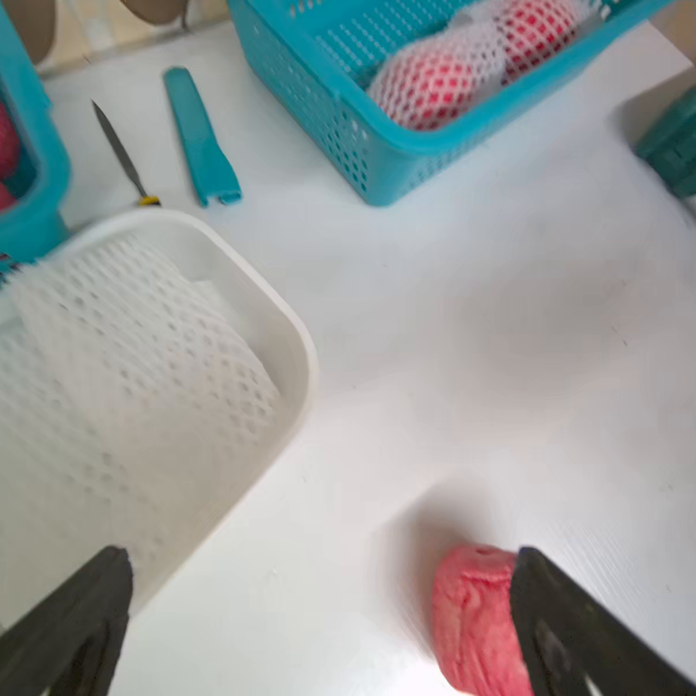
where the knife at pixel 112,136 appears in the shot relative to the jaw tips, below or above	Above.
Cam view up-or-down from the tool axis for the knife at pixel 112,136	Up.
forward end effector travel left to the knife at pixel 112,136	0.29 metres.
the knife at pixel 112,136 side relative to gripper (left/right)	Left.
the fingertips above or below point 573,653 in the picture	Above.
